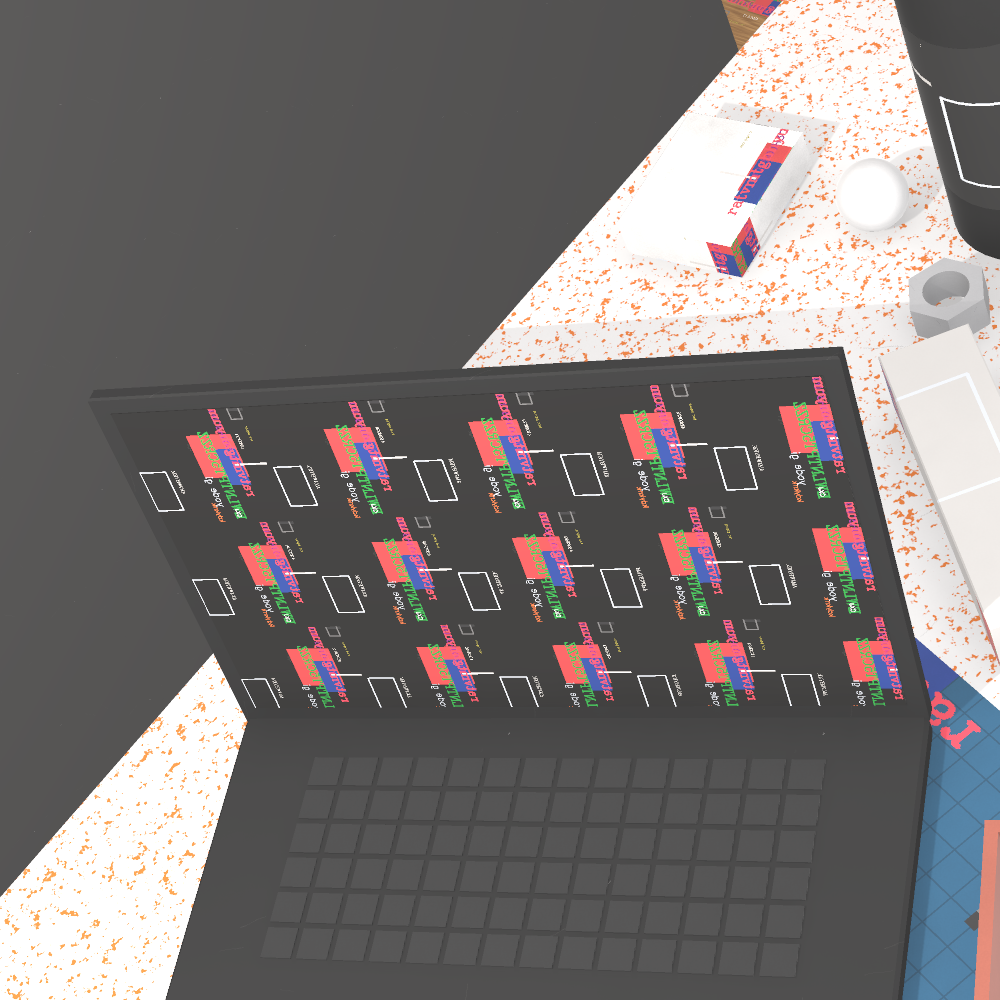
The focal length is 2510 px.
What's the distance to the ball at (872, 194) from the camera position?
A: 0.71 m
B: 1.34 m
B
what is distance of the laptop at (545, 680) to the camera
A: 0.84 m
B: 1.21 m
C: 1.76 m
B
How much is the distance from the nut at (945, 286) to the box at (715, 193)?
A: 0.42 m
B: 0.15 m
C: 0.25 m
B
